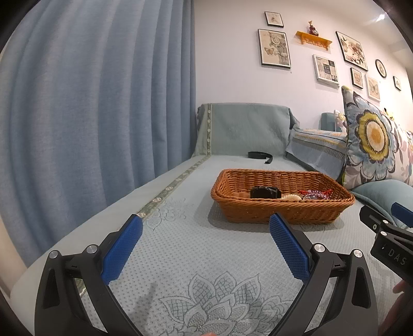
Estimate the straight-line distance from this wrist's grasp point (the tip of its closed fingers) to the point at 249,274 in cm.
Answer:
11.5

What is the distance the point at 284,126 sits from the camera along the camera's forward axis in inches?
45.95

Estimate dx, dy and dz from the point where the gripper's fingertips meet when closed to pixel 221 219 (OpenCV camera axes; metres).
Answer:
(0.030, 0.060, 0.169)

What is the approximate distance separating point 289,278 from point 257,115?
4.098ft

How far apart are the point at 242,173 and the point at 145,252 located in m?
0.304

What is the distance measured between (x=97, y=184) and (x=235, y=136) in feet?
3.441

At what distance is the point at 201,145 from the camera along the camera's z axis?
1286mm

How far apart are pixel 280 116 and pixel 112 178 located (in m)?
1.269

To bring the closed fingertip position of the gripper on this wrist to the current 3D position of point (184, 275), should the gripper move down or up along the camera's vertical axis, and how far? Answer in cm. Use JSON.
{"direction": "down", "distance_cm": 9.7}

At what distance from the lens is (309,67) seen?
1097 millimetres

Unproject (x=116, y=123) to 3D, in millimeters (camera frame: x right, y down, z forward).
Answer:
(-325, -174, 491)

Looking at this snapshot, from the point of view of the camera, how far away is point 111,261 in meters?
0.062

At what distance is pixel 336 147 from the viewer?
0.517 metres

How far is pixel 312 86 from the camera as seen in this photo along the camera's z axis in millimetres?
1149

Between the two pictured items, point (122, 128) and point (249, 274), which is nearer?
point (249, 274)

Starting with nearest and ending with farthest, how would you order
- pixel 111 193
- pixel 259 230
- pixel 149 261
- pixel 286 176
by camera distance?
pixel 149 261 < pixel 259 230 < pixel 286 176 < pixel 111 193

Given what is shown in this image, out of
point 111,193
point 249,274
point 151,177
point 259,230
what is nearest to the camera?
point 249,274

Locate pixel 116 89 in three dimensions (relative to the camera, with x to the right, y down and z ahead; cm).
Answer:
(-33.0, -29.9, 46.1)

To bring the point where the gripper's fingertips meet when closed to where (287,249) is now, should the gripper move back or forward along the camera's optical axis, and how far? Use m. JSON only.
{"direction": "back", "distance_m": 0.054}

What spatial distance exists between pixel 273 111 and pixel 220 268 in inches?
51.22

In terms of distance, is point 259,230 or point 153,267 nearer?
point 153,267

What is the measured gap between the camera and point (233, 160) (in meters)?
0.990

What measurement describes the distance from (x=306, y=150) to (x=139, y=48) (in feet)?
3.526

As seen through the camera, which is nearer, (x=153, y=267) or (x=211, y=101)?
(x=153, y=267)

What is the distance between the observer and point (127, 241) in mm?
83

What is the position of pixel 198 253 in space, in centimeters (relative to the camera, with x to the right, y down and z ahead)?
(-1.1, 11.9, 20.9)

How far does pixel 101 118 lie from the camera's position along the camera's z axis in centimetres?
45.3
